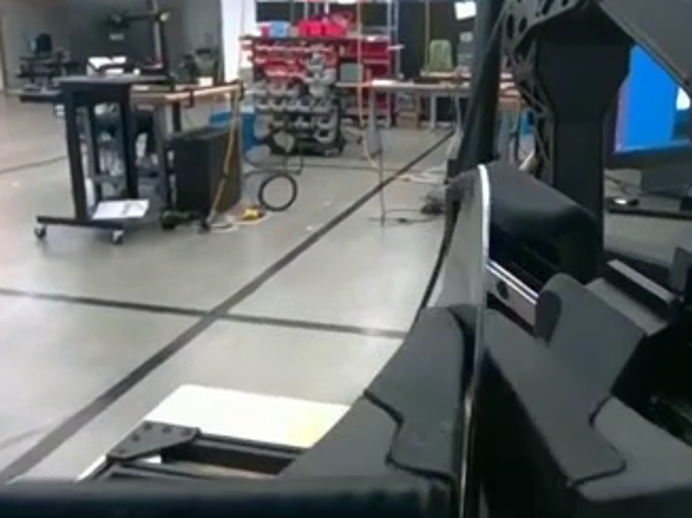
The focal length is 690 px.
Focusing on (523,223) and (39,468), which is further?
(39,468)

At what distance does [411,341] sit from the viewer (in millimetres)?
92

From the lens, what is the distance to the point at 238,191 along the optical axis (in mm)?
4872

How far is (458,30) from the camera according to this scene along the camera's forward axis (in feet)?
18.720

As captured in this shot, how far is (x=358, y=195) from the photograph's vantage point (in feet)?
16.555

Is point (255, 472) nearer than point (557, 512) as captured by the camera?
No

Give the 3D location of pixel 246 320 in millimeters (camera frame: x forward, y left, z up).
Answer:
(3092, 430, -266)

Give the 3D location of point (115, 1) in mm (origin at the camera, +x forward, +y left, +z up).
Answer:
(4028, 1338, 1510)

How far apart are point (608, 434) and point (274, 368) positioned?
2653mm

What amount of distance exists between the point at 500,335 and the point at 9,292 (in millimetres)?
3758

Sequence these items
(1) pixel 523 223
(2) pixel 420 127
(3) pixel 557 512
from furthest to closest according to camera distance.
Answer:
(2) pixel 420 127
(1) pixel 523 223
(3) pixel 557 512

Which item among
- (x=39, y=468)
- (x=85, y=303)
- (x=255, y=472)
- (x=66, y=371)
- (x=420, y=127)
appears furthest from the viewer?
(x=420, y=127)

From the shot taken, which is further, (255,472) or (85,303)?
(85,303)

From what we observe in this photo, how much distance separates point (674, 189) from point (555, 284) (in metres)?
0.889

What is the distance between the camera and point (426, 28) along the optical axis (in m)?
5.701

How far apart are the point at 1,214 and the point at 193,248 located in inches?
64.29

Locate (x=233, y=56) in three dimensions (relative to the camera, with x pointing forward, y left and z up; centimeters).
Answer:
(573.7, 92.7, 170.2)

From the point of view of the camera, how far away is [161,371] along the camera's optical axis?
2.681 m

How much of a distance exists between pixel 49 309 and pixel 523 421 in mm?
3485

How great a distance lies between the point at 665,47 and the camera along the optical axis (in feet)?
0.940

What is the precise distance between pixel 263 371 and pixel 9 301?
1471 millimetres

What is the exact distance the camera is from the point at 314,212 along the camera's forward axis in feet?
15.372

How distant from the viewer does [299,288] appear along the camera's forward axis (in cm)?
343.4
